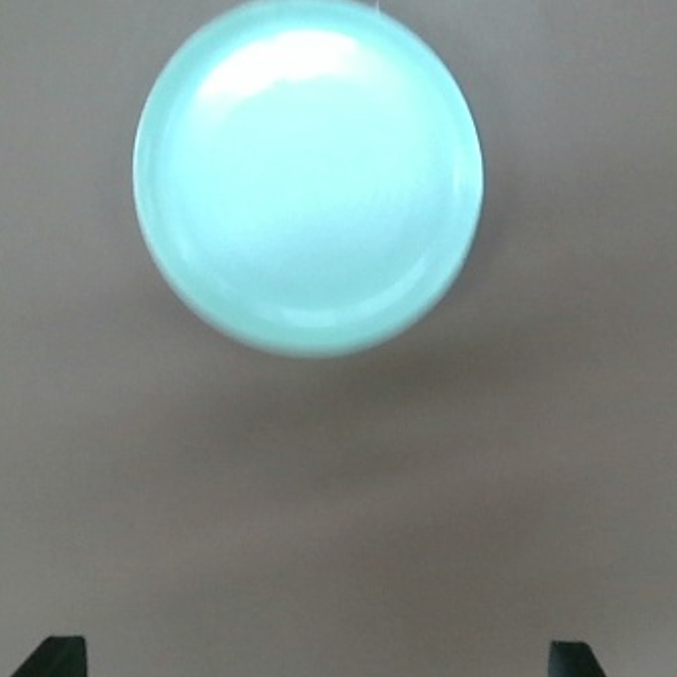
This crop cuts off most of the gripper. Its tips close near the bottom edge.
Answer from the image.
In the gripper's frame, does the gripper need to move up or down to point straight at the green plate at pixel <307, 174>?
Up

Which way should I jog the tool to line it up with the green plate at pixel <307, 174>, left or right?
Left

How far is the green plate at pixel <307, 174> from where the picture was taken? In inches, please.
16.8 in

